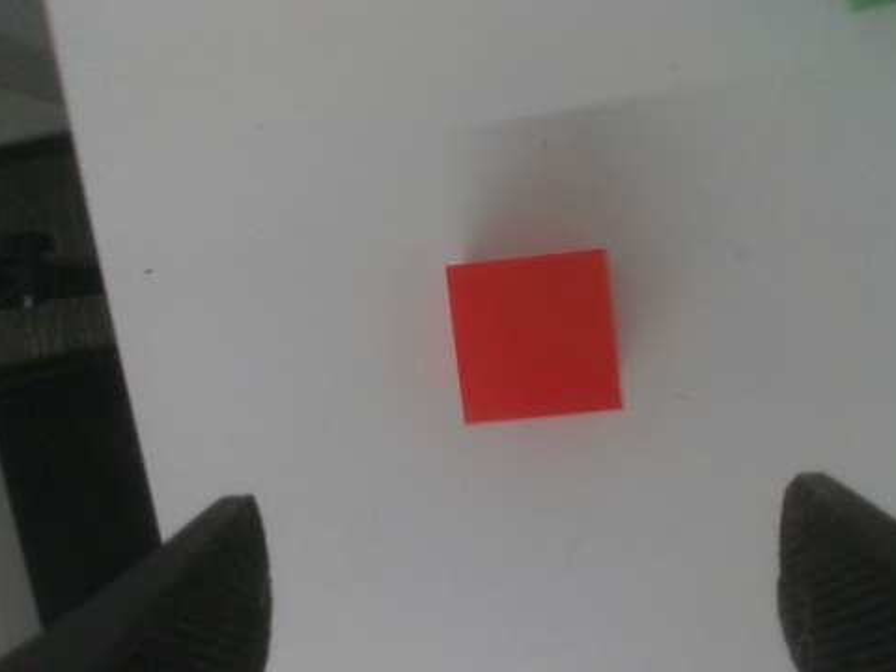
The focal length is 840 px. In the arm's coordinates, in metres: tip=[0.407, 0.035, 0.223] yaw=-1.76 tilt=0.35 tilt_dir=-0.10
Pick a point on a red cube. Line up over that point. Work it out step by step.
Red cube: pixel (536, 336)
Where the gripper would land: (533, 414)
Error right in the picture ≈ 0.002 m
Error up in the picture ≈ 0.029 m
Picture right, in the arm's axes = (cos(yaw), sin(yaw)) = (cos(-1.76), sin(-1.76)) = (-0.188, -0.982)
Picture up, in the arm's axes = (-sin(yaw), cos(yaw)) = (0.982, -0.188)
Move = error right × picture right + error up × picture up = 0.002 × (-0.188, -0.982) + 0.029 × (0.982, -0.188) = (0.028, -0.007) m
Goal = tip + move = (0.407, 0.035) + (0.028, -0.007) = (0.435, 0.028) m
Distance to move = √(0.028² + (-0.007)²) = 0.029 m
Lined up to begin with (within 0.02 m)? 0.029 ≥ 0.02, so no
